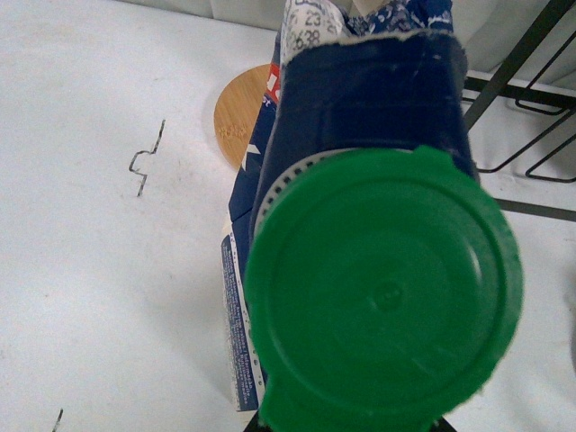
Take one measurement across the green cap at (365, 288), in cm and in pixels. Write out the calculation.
Physical size: about 4.3 cm
Endpoints: (245, 288), (521, 288)
Apparent size = 521 - 245 = 276 px
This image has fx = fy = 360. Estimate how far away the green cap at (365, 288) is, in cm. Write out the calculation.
Distance = focal length * physical size / apparent size = 360 * 4.3 / 276 = 5.6 cm
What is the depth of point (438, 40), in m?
0.058
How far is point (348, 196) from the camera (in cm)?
5.5
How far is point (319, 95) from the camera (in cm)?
6.3
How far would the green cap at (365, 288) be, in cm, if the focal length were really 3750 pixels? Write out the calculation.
Distance = focal length * physical size / apparent size = 3750 * 4.3 / 276 = 58.4 cm
